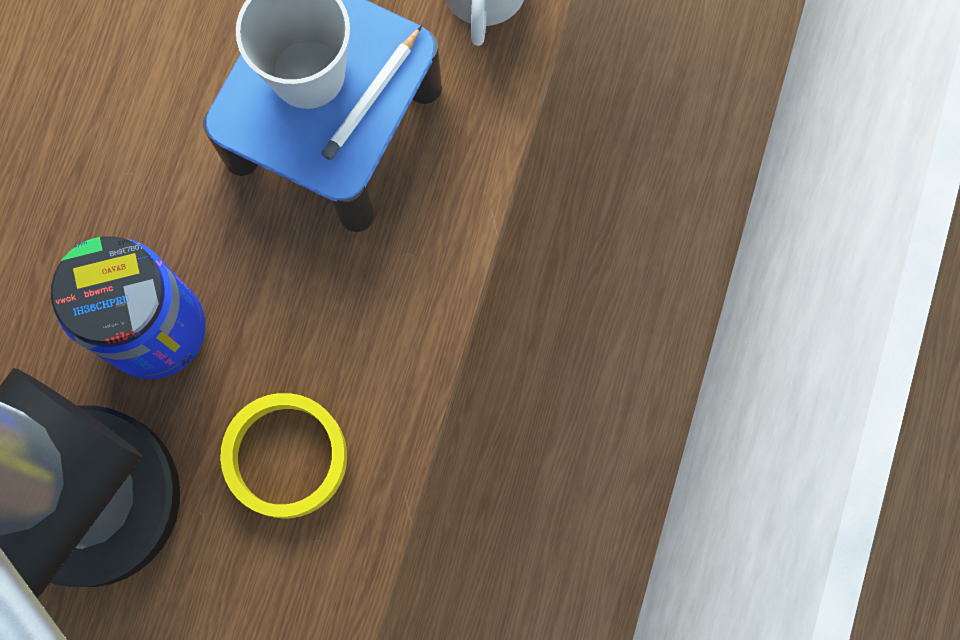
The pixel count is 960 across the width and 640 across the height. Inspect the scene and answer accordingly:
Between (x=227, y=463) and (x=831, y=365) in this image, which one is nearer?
(x=831, y=365)

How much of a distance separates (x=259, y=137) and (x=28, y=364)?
0.864 ft

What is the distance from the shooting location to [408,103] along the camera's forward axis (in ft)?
3.489

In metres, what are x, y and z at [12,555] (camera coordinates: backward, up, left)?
(-0.892, -0.148, 0.294)

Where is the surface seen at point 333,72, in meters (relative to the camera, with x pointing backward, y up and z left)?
(-0.993, 0.173, 0.102)

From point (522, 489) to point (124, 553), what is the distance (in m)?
0.766

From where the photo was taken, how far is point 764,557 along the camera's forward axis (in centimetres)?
101.3

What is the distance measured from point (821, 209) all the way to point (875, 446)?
1.435 ft

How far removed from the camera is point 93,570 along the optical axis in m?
1.052

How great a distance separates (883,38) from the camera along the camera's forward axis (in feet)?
3.781

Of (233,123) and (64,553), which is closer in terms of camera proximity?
(64,553)

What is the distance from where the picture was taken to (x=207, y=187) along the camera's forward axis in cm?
114.4

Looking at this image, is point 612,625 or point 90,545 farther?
point 612,625

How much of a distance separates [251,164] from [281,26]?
13.5cm

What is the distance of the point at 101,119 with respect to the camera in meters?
1.155

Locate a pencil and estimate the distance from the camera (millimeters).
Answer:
[369,96], 1053 millimeters

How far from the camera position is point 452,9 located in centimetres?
116.5

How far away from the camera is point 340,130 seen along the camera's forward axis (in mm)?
1048
